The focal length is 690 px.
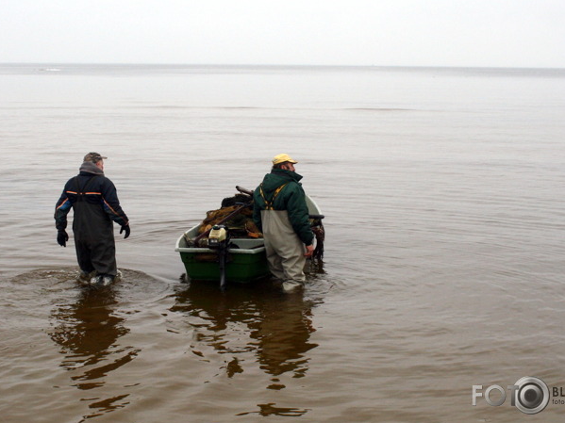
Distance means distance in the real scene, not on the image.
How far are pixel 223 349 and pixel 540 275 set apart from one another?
498 centimetres

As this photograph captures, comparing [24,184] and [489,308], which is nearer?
[489,308]

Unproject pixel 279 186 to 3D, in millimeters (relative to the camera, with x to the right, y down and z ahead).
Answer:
(-35, -309, 8406)

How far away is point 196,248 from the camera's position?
8843mm

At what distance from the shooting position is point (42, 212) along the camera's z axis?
13699 millimetres

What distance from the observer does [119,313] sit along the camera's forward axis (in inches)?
316

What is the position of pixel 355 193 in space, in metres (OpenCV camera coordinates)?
(1.70, -0.42, 16.25)

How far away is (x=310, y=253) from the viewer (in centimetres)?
874

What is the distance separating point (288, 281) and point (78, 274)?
113 inches

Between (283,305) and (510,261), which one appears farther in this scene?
(510,261)

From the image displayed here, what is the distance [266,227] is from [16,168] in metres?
13.2

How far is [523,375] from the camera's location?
653cm

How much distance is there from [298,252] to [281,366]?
2.31m

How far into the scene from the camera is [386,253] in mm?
10986

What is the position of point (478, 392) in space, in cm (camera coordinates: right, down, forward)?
(175, 161, 620)

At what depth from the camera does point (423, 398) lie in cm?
608

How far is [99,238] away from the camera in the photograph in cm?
842

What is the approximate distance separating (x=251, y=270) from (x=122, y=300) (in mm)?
1682

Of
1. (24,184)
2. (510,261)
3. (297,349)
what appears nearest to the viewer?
(297,349)

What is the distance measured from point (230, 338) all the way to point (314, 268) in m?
3.06

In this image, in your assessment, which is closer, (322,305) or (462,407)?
(462,407)

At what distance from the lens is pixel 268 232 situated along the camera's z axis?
8.66m

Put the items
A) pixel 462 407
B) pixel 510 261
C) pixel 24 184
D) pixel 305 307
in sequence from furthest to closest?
pixel 24 184 → pixel 510 261 → pixel 305 307 → pixel 462 407
